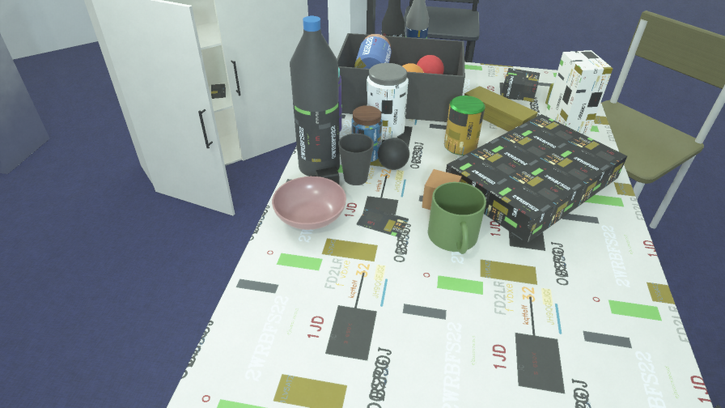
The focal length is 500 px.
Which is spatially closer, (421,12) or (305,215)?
(305,215)

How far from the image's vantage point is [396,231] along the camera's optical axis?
2.981ft

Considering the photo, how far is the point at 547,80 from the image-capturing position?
4.493 feet

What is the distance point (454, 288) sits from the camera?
2.662ft

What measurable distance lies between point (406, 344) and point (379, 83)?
55.8 cm

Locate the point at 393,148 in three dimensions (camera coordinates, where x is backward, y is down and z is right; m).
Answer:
(-1.006, -0.112, 0.063)

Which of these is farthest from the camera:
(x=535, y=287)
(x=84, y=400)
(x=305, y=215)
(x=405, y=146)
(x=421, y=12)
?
(x=84, y=400)

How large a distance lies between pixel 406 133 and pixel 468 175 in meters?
0.257

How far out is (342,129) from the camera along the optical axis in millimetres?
1167

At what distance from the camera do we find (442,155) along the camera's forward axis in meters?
1.093

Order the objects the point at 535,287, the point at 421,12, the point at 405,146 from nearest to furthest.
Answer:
the point at 535,287 < the point at 405,146 < the point at 421,12

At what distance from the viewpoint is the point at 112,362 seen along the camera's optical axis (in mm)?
1711

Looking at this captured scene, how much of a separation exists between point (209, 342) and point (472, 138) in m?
0.663

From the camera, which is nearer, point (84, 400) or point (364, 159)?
point (364, 159)

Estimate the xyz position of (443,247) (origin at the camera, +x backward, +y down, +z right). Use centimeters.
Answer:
(-87.4, 7.6, 14.3)

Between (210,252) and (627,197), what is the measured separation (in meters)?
1.630

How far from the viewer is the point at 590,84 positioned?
3.534 feet

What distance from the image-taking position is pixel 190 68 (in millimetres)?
1827

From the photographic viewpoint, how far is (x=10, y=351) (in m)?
1.737

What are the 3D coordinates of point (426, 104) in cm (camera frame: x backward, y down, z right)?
(-117.4, -23.5, 15.2)

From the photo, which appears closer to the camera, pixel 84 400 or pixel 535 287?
pixel 535 287

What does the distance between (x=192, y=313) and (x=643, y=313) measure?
1551 mm

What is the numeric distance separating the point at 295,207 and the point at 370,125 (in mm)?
227
